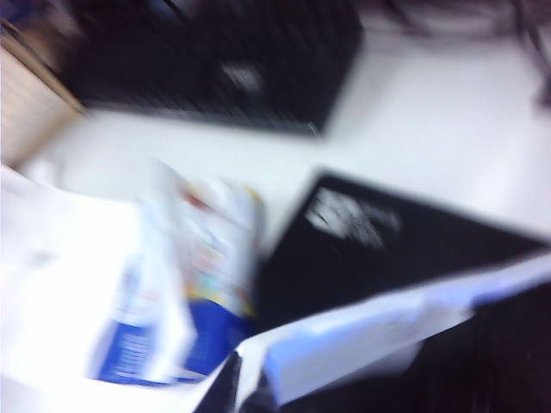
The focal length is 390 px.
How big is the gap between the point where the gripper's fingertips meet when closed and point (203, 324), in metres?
0.190

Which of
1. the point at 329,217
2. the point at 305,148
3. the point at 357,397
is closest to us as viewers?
the point at 357,397

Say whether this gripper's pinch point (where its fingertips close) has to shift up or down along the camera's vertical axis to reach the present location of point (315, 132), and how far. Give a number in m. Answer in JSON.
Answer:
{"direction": "up", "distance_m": 0.105}

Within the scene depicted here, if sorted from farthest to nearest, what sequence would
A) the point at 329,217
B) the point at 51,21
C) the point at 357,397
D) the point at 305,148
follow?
the point at 51,21, the point at 305,148, the point at 329,217, the point at 357,397

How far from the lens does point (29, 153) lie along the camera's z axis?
50.8 centimetres

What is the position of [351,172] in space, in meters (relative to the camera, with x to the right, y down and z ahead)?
(0.068, -0.031, 0.376)

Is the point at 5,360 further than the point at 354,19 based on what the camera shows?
No

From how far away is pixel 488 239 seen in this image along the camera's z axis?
0.993 ft

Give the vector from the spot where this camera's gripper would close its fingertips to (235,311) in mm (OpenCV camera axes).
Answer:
(-23, 39, 186)

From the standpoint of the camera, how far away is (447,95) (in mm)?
389

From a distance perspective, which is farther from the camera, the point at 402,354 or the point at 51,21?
the point at 51,21

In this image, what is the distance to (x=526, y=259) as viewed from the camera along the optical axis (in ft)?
0.943

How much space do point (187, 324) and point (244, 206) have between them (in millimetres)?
109

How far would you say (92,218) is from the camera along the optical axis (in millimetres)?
452

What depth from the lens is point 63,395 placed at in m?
0.345

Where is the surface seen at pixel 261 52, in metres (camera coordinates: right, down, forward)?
(-0.021, -0.171, 0.437)

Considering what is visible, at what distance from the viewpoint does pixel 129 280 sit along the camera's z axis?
0.352 m

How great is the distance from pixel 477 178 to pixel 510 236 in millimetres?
58

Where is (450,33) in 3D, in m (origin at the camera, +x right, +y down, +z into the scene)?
(0.185, -0.187, 0.427)

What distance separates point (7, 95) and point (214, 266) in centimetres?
38.1

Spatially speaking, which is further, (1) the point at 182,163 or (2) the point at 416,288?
(1) the point at 182,163

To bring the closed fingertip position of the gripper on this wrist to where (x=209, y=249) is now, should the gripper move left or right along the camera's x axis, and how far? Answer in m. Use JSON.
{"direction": "left", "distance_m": 0.045}

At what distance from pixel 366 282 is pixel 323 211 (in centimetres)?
7.9

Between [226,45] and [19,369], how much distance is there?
0.404 meters

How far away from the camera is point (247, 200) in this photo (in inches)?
13.59

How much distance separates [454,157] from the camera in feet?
1.152

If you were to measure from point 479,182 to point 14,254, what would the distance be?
0.486 m
